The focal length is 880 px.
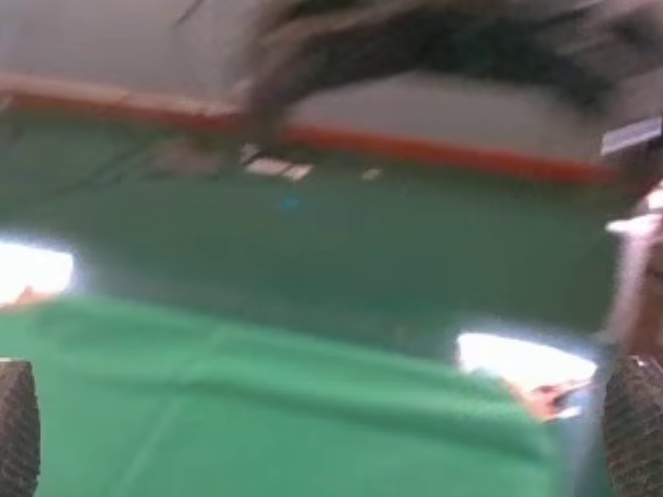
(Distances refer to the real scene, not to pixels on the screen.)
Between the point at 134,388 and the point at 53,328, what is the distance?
0.440ft

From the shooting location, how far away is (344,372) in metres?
0.83

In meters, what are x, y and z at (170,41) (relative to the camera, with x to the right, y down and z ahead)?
(-0.535, -0.677, 2.944)

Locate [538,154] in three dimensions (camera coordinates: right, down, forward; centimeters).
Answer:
(65.5, -29.4, 291.1)

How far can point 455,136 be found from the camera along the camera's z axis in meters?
2.96

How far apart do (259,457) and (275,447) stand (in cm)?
1.9

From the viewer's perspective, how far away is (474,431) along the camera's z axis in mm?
767

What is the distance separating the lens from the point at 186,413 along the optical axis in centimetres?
75.9

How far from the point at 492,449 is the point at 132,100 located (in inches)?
100.53

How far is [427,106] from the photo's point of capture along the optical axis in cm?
294.0

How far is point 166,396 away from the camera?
0.78m

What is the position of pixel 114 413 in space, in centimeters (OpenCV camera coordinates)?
(-19.1, 14.4, 75.1)

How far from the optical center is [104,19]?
9.746ft

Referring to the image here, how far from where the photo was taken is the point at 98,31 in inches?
117.91

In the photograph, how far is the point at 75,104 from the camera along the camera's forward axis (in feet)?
10.26

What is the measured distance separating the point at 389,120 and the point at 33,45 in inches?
49.62
